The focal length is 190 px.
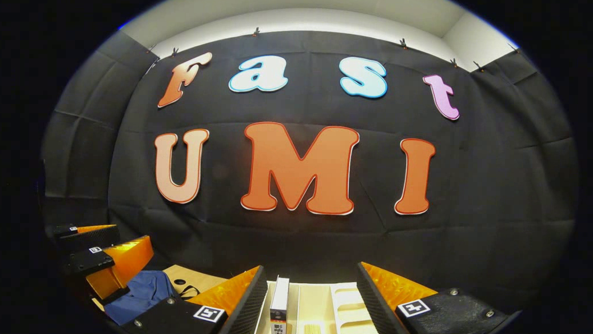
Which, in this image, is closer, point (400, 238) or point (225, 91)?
point (400, 238)

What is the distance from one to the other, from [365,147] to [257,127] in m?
0.358

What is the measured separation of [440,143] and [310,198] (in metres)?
0.554

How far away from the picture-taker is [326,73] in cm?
61.9

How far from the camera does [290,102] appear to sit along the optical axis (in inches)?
23.65

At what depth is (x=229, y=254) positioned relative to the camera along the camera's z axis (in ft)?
1.942

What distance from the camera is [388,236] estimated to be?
0.528m

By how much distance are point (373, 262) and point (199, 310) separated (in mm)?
652

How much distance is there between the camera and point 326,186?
1.802ft

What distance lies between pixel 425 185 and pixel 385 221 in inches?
8.29

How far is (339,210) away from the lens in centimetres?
54.3

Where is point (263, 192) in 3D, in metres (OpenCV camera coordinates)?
(-0.104, 0.090, 0.568)

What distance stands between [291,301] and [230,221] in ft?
1.195

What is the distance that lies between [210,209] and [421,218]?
763 millimetres

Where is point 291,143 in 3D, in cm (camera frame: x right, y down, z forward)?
(-1.6, -8.5, 57.0)

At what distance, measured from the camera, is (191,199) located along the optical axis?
0.589m

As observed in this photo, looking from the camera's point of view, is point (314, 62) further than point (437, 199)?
Yes

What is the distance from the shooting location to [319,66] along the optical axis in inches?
24.81

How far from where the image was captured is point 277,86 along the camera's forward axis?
24.69 inches

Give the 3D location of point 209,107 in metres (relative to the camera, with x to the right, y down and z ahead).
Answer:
(-0.339, -0.269, 0.623)
